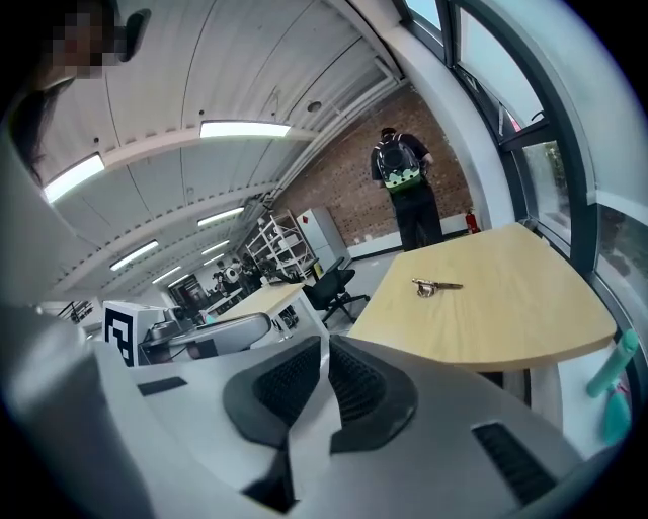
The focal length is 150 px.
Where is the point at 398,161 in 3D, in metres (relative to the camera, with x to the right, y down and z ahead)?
(0.587, -0.773, 1.020)

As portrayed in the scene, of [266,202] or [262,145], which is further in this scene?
[266,202]

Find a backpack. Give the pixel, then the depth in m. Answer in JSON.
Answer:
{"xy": [398, 162], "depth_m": 1.024}

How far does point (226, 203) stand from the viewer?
348.2 centimetres

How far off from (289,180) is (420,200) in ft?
10.519

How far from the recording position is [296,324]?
212.2cm

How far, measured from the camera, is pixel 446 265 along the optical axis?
47.3 centimetres

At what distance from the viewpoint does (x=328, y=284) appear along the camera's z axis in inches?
67.11

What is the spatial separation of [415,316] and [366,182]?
2.878m

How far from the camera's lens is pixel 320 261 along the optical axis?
3525mm

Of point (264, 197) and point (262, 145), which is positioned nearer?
point (262, 145)

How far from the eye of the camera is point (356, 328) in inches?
17.31

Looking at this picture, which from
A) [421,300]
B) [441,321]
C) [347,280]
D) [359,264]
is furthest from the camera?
[359,264]

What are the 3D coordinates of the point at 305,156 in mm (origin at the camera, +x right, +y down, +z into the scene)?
(-381, -2061, 2718)

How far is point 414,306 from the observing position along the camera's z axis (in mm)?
393

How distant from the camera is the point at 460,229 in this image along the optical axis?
1.990 m

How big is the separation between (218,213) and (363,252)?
3.654 meters

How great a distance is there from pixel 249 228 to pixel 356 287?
4.787 meters
